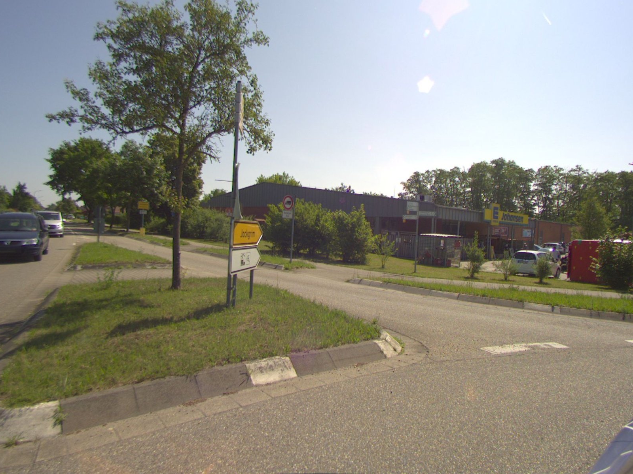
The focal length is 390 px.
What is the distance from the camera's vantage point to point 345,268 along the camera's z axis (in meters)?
17.6

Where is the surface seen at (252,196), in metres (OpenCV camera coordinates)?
(-8.52, -5.20, 52.13)

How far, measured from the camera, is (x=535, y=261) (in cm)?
2147

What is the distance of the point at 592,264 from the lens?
20.2 metres

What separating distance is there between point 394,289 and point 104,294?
731cm

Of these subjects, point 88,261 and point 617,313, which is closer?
point 617,313

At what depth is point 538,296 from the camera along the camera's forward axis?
391 inches

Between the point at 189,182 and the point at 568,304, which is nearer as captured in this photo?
the point at 568,304

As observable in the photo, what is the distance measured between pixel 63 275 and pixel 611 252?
67.8 ft

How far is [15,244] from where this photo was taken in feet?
42.6

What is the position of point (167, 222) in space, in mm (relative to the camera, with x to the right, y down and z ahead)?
(-16867, -1627, 44756)

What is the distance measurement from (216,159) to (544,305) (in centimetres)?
830

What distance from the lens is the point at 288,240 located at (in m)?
24.0

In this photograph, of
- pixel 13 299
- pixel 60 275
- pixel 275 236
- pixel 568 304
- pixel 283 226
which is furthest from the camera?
pixel 275 236

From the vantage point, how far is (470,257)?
1830 cm

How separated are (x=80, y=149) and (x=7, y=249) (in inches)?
2403

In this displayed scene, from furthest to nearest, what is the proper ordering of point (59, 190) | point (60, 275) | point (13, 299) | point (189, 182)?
point (59, 190) → point (189, 182) → point (60, 275) → point (13, 299)

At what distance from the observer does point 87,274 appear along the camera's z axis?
10.5 m

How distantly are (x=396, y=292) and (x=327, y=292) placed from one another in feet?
6.31

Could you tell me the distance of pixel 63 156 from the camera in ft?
218

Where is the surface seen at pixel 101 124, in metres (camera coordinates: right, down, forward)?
(-3.83, -1.93, 7.03)

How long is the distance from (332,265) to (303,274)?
5.33m

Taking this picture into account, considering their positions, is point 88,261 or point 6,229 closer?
point 88,261
